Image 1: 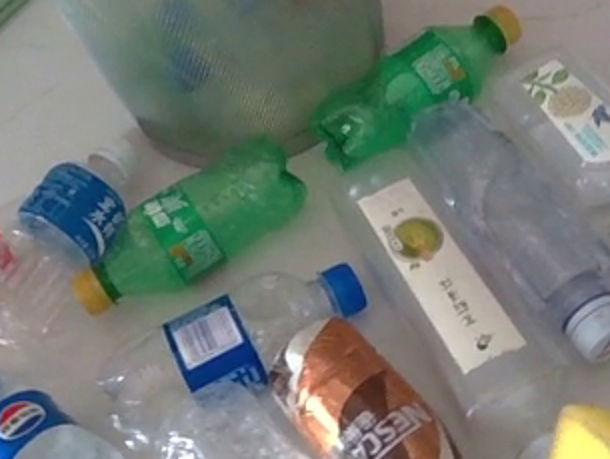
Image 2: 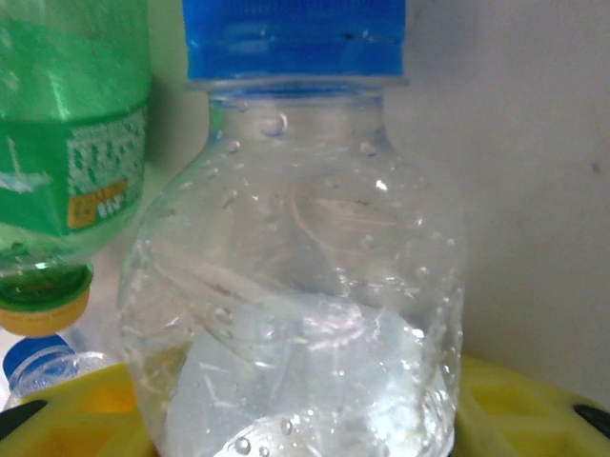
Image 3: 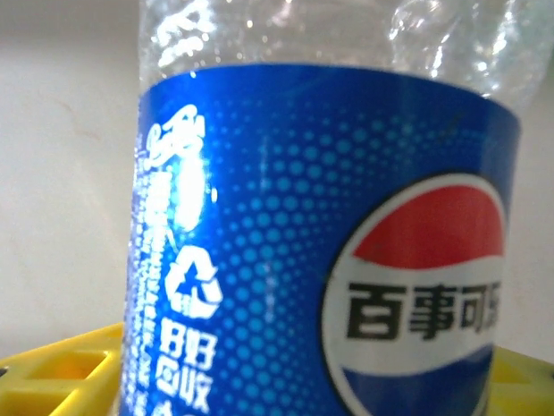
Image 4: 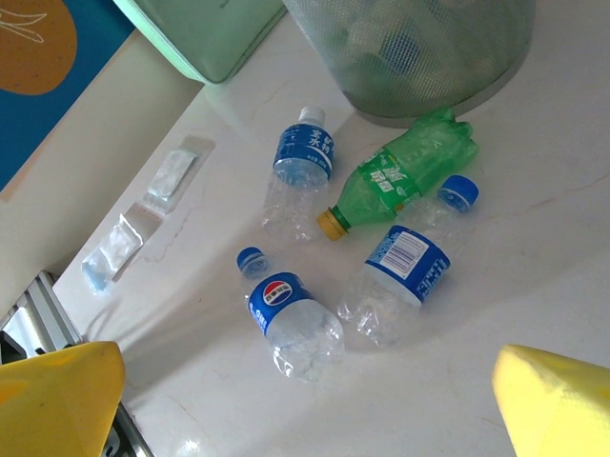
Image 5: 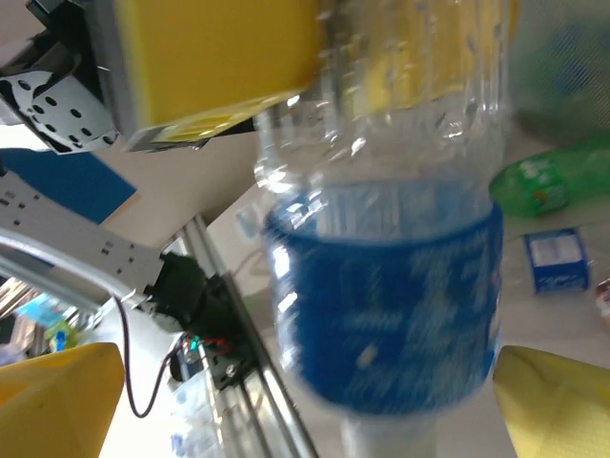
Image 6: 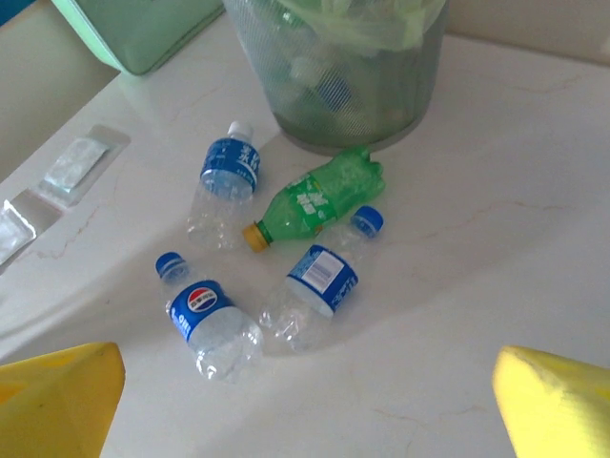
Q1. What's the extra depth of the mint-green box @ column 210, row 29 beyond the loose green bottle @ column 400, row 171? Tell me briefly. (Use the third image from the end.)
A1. Something like 0.255 metres.

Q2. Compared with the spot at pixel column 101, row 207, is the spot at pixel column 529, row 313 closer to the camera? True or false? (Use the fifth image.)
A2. true

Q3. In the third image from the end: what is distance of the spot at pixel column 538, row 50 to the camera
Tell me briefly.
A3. Around 0.379 metres.

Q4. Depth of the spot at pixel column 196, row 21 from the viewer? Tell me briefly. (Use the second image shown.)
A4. About 0.062 metres from the camera.

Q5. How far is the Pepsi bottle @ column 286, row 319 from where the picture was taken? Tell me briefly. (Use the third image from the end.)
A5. 0.309 metres, roughly.

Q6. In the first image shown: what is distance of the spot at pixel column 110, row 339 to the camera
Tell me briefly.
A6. Estimated at 0.509 metres.

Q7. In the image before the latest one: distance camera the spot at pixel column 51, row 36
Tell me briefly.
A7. 0.226 metres.

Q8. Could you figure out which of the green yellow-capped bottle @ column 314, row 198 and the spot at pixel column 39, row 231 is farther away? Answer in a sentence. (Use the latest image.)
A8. That would be the spot at pixel column 39, row 231.

